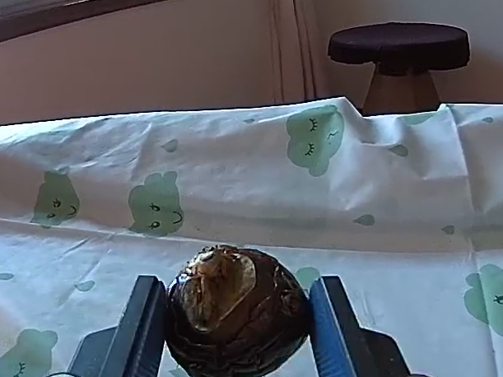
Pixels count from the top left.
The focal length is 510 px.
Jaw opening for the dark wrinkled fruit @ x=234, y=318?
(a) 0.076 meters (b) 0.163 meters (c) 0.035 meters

(c) 0.035 meters

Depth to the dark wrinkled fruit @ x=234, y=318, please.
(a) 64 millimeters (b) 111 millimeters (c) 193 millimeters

(b) 111 millimeters

